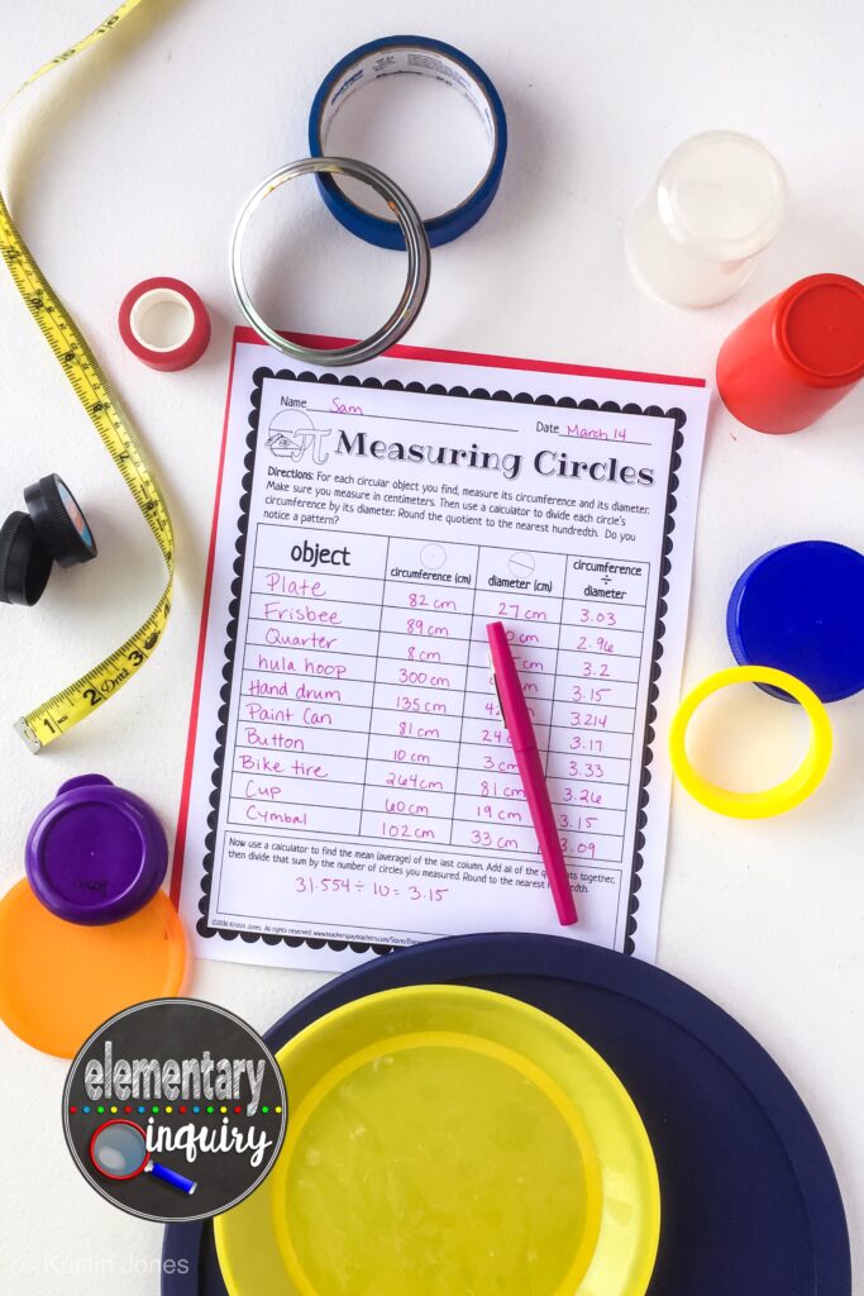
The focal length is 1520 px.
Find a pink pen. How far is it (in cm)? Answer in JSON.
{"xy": [530, 771], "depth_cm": 67.7}
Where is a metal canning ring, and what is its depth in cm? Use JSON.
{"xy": [413, 251], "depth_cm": 66.4}
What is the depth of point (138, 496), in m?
0.690
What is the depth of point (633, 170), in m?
0.695
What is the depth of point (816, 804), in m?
0.692
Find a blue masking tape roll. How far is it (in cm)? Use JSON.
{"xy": [419, 65], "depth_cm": 68.9}
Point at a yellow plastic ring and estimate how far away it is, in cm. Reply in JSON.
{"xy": [769, 795], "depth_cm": 68.3}
